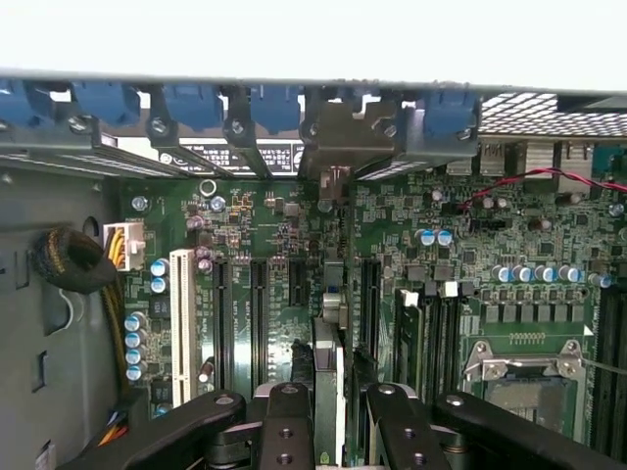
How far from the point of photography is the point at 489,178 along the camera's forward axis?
0.705 ft

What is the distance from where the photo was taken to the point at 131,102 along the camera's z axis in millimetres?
91

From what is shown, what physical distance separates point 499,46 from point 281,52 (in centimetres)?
3.6

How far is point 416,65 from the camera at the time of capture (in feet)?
0.203

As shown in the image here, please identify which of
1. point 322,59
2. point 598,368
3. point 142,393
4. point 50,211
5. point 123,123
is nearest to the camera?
point 322,59

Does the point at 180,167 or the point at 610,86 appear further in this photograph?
the point at 180,167

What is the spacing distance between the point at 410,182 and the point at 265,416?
0.516ft

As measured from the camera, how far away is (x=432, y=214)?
0.712 feet

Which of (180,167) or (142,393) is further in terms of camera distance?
(142,393)

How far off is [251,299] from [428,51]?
0.174m

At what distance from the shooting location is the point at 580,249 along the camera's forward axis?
0.224 m

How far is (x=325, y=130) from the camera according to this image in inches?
4.07

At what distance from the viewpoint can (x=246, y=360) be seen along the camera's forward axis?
0.217 metres

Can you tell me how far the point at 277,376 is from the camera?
0.219 m

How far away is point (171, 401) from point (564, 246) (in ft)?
0.794

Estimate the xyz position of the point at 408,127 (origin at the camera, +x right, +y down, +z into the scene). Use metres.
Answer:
(0.025, -0.030, 0.103)

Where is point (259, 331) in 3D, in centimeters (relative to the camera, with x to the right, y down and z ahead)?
(-3.0, 5.2, 21.6)

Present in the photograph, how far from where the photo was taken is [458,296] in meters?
0.205

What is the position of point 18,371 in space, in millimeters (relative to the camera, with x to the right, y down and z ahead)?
(-110, 49, 142)

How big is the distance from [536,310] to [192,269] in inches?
7.68

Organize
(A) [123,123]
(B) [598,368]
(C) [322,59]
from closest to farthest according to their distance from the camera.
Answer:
(C) [322,59] → (A) [123,123] → (B) [598,368]

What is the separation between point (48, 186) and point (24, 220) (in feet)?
0.065

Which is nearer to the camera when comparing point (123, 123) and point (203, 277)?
point (123, 123)
